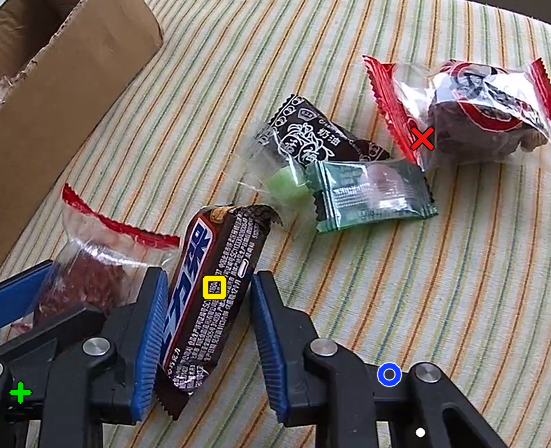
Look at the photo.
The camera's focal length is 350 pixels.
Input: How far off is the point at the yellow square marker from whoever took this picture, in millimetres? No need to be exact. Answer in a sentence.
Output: It's roughly 110 millimetres from the lens.
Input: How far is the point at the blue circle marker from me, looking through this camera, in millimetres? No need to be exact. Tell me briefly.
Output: Close to 81 millimetres.
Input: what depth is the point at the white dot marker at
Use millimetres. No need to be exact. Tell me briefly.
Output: Around 61 millimetres.
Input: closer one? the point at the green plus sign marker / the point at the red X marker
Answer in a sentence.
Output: That's the point at the green plus sign marker.
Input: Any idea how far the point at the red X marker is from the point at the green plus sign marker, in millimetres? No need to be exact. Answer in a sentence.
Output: My estimate is 134 millimetres.
